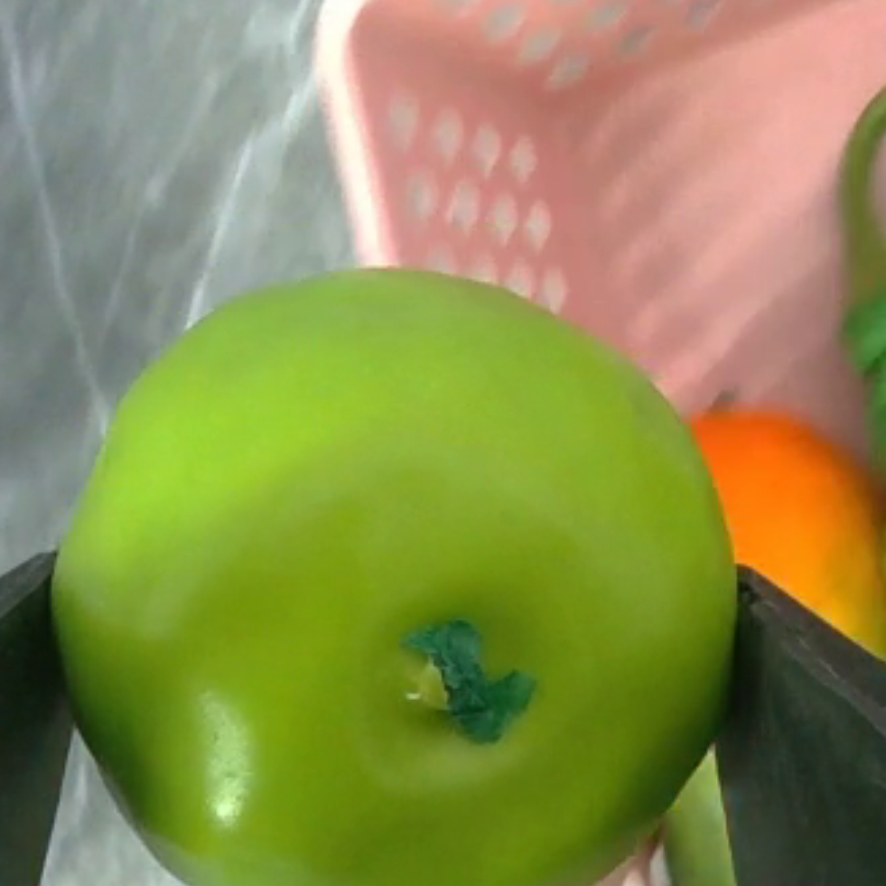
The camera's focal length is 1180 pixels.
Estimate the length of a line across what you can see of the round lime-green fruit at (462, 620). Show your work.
True size: about 6.8 cm
Endpoints: (68, 534), (724, 678)
Size in the image = sqrt((724 - 68)^2 + (678 - 534)^2) = 672 px
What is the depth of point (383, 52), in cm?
21.1
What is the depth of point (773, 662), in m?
0.119
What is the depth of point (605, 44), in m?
0.239
